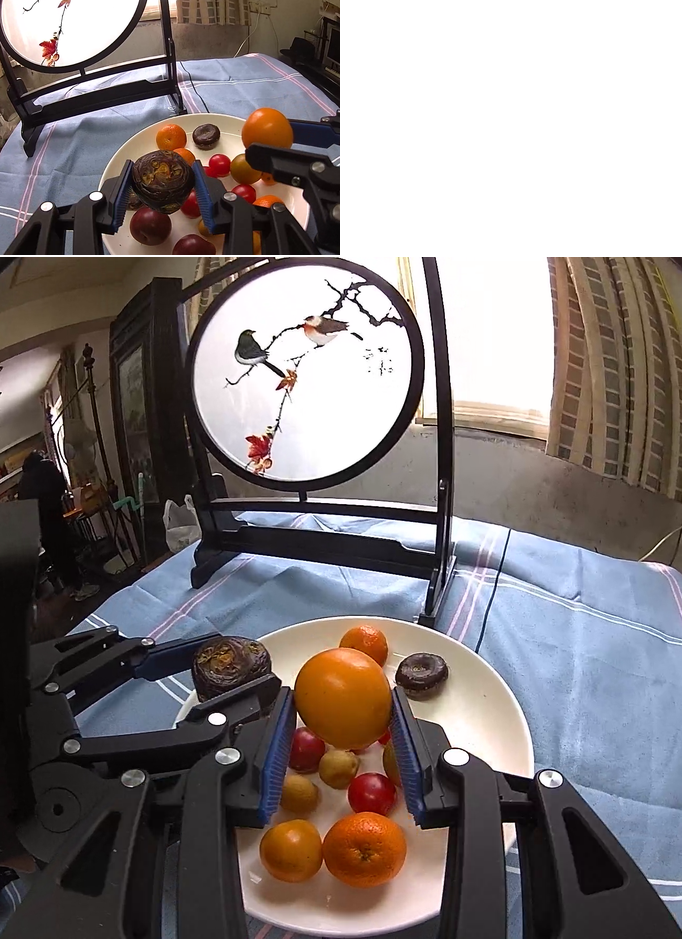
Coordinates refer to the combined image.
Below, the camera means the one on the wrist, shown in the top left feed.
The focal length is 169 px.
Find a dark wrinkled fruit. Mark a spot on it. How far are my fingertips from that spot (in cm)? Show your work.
Where the fingertips would meet: pixel (161, 166), depth ~ 13.1 cm
Dark wrinkled fruit: pixel (164, 181), depth ~ 9.8 cm
Ahead = object depth - fingertip depth = 9.8 - 13.1 = -3.3 cm
Right of the fingertips ~ 0.1 cm
Down from the fingertips ~ 0.1 cm
Straight-line distance = sqrt(ahead**2 + right**2 + down**2) = sqrt((-3.3)**2 + 0.1**2 + 0.1**2) = 3.3 cm
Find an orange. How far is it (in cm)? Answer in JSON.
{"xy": [266, 132], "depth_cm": 9.1}
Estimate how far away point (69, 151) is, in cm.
26.5
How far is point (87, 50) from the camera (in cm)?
26.4
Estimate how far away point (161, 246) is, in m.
0.144
